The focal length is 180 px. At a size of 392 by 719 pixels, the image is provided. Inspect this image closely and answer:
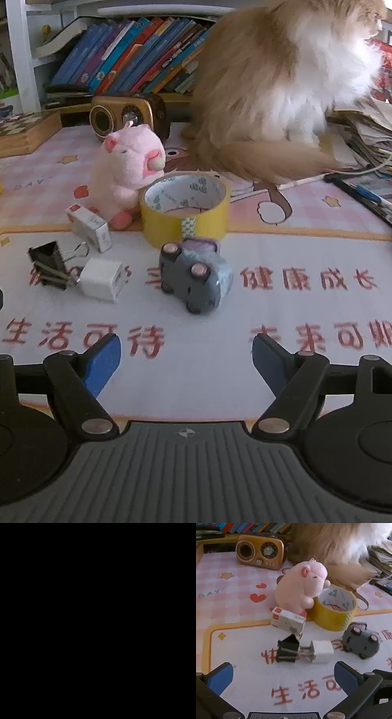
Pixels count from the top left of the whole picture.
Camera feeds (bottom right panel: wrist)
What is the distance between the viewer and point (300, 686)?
0.715 ft

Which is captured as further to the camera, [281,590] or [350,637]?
[281,590]

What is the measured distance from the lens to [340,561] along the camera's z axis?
44.9 centimetres

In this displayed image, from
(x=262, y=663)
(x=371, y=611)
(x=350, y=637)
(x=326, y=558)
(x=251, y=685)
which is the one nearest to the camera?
(x=251, y=685)

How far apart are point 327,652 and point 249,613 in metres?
0.16

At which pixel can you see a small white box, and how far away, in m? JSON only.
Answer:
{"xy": [289, 622], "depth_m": 0.276}

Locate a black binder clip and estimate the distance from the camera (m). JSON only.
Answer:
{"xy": [288, 651], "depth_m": 0.228}

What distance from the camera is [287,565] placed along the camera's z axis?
1.590ft

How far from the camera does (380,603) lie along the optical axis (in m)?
0.40

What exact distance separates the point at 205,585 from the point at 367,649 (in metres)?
0.35

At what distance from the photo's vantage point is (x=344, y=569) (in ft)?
1.48

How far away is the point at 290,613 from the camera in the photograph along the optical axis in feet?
0.91

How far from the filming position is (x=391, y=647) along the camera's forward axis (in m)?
0.29

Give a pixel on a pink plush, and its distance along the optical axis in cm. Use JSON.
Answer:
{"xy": [303, 585], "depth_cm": 27.7}

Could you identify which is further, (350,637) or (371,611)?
(371,611)

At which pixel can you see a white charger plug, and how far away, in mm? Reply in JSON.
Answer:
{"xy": [322, 651], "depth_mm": 236}

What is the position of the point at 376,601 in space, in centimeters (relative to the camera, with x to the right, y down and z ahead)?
(20.6, -4.9, 41.1)

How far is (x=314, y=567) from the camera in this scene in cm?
26.8

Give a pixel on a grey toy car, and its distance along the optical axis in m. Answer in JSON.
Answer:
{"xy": [361, 641], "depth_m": 0.254}

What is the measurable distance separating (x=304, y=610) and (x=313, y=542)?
230mm

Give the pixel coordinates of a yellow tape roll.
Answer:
[334, 609]

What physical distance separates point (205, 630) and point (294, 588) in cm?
16.1

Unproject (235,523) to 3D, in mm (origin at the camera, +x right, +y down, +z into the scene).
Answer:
(-205, -352, 547)
